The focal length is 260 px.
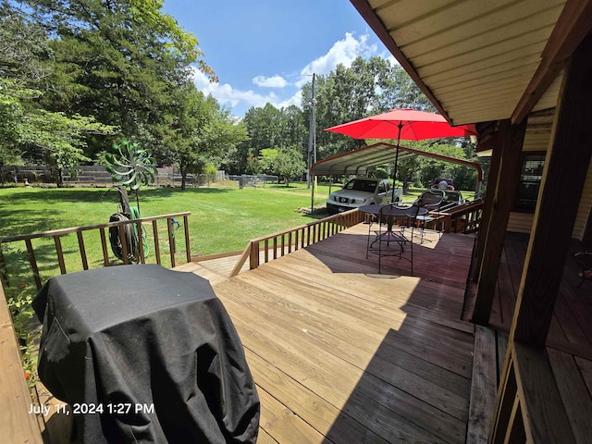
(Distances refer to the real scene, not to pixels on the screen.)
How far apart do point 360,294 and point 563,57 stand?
2635mm

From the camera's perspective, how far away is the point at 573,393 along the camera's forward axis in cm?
104

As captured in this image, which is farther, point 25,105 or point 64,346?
point 25,105

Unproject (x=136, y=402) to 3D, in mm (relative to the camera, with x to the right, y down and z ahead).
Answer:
(-593, 672, 970)

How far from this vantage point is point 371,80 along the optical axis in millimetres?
27328

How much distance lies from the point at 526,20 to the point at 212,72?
35.8ft

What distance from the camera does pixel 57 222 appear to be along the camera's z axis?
753cm

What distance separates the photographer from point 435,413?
5.44 ft

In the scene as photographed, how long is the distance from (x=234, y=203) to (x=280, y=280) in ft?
32.1

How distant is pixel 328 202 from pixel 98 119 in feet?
39.7

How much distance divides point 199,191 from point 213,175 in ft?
18.6

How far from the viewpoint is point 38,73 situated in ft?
19.4

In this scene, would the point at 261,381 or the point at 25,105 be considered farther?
the point at 25,105

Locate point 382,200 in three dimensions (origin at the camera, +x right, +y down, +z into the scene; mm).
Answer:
(2993, -752, 9039)

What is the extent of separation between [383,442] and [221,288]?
233 cm

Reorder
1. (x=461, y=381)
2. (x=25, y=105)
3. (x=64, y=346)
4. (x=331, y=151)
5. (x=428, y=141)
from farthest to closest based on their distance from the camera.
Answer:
(x=331, y=151) → (x=428, y=141) → (x=25, y=105) → (x=461, y=381) → (x=64, y=346)

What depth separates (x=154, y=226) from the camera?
11.8ft

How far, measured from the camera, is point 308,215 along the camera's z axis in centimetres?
1013

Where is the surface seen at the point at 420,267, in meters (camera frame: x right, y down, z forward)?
(1.91, 0.70, 4.02)

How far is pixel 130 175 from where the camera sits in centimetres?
423

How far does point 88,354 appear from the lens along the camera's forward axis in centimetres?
93

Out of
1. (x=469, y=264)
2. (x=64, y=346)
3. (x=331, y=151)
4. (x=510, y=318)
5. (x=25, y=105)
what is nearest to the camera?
(x=64, y=346)
